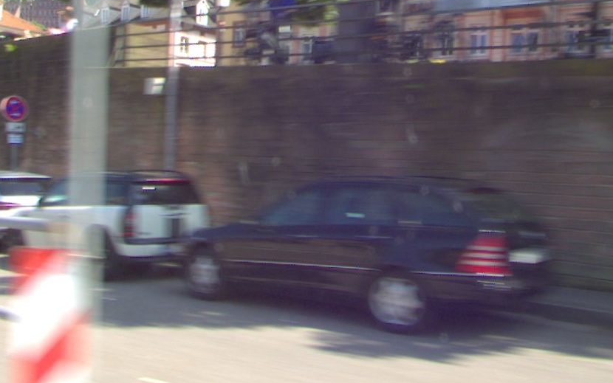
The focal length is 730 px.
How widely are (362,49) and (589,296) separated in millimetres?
5355

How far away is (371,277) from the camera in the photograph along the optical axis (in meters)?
6.93

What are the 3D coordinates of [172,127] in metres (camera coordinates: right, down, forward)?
(-2.47, -1.15, 13.63)

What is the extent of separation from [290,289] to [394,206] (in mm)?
1467

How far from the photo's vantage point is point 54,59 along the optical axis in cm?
1780

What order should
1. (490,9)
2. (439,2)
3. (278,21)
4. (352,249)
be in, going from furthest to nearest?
(278,21)
(439,2)
(490,9)
(352,249)

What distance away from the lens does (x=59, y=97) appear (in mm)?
17672

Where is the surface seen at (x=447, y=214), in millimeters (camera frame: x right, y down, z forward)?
(1453, 226, 7358)

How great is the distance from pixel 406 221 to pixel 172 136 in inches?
303

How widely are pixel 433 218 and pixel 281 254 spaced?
1.72 meters

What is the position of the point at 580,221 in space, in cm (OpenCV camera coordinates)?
(333, 35, 866)

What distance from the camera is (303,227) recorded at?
7.51 m

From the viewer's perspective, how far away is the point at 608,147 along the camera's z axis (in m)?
8.41

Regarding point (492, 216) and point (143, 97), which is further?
point (143, 97)

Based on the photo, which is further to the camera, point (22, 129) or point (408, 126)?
point (22, 129)

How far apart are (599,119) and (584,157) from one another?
0.47 m

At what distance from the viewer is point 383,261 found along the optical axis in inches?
272

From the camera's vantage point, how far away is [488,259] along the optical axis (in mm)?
6290

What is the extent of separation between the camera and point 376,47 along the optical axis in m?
11.8

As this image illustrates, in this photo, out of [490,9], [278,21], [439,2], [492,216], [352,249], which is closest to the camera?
[492,216]

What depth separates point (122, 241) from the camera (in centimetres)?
986

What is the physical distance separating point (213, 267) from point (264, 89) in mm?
4596

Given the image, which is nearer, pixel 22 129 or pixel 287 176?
pixel 287 176
